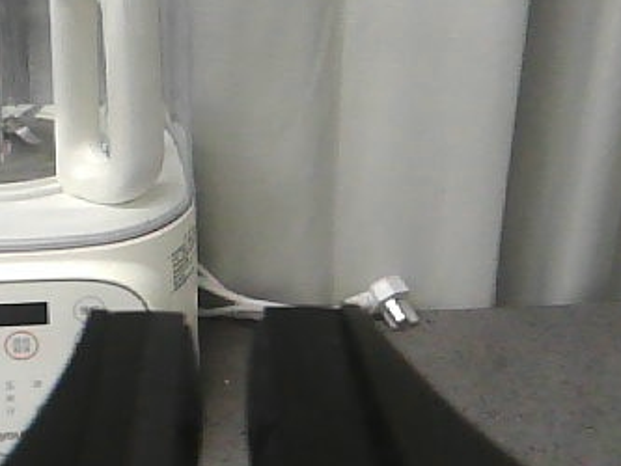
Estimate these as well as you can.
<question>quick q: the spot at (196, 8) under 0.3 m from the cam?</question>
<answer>No</answer>
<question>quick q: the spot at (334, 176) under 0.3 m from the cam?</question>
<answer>No</answer>
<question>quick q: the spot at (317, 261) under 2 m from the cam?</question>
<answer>Yes</answer>
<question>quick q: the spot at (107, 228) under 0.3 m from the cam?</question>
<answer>No</answer>
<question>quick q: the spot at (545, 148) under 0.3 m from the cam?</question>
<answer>No</answer>
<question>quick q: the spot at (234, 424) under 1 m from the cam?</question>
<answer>Yes</answer>
